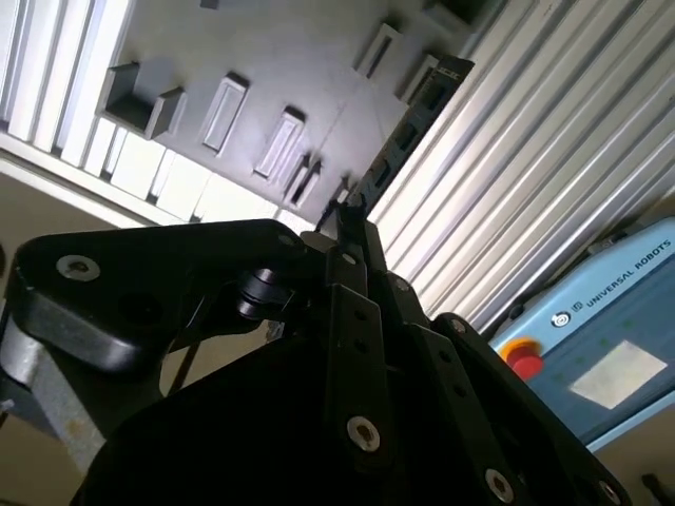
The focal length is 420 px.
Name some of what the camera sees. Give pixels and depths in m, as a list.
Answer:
- blue control pendant (590, 358): 0.402 m
- ram (406, 133): 0.150 m

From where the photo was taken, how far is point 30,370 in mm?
70

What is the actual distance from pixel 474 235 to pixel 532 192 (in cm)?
6.0

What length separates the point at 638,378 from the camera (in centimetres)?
42.1

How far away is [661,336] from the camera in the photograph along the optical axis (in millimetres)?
392

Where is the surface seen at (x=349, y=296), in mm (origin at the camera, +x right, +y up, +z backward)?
(3, -10, -96)

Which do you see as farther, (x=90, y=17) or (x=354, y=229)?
(x=90, y=17)

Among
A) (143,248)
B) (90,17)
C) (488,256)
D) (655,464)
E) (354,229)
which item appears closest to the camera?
(143,248)

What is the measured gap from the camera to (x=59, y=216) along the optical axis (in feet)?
1.182

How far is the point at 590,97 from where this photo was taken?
315 mm

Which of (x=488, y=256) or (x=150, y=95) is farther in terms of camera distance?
(x=488, y=256)

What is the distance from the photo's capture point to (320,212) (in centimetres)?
35.0

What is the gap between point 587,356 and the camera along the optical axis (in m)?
0.400

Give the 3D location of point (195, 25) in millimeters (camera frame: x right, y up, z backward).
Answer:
(-96, 155, -283)

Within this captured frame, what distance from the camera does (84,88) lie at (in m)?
0.309

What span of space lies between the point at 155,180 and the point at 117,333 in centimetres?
31.2

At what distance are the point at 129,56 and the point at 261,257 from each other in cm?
27.2
